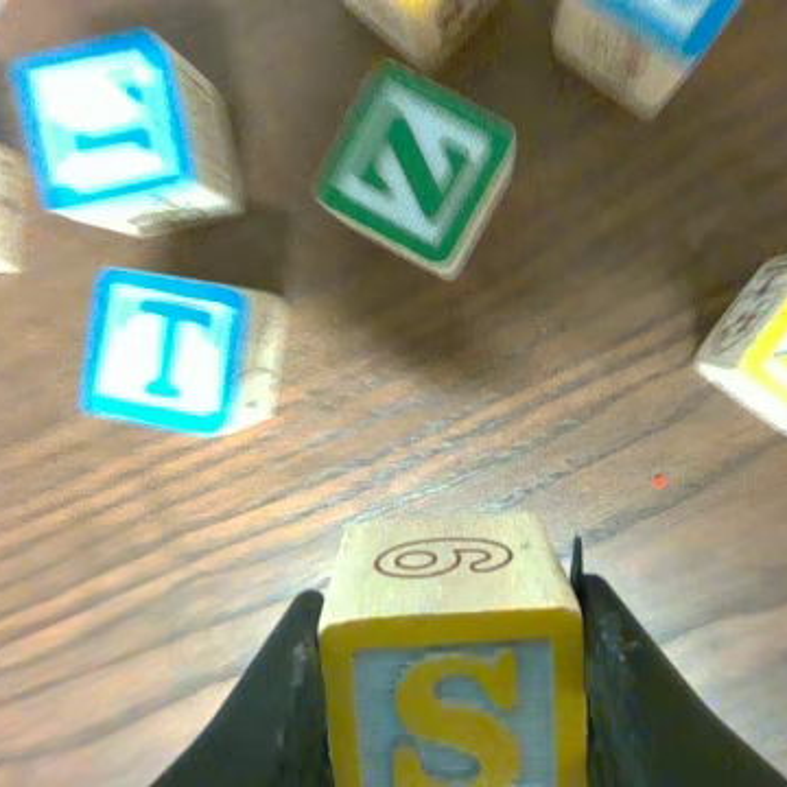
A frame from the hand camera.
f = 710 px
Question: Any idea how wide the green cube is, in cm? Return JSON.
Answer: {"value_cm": 3.3}

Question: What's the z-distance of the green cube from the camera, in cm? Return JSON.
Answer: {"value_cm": 13.5}

